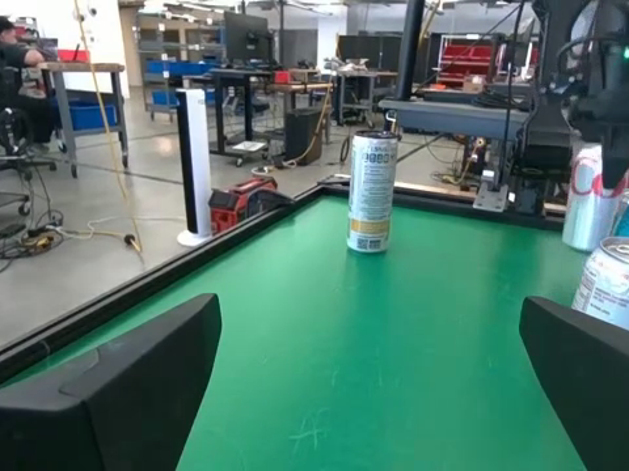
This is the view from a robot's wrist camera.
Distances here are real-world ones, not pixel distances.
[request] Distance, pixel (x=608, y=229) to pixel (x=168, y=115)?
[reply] about 557 centimeters
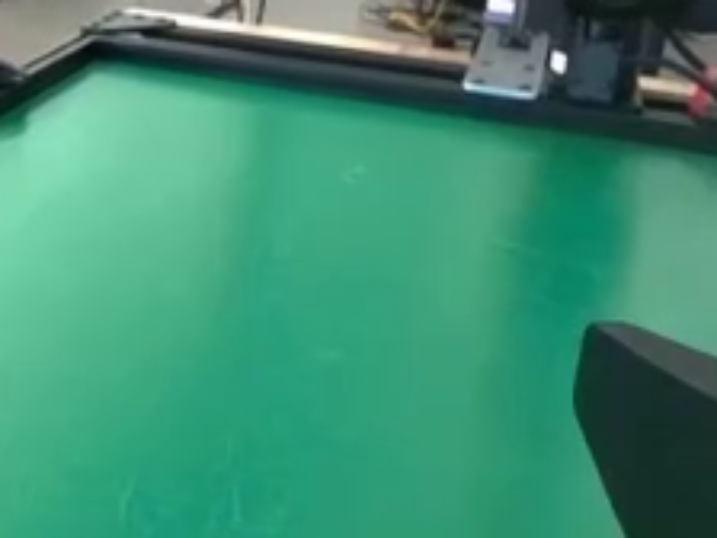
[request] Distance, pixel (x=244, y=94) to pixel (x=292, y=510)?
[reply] about 45 centimeters
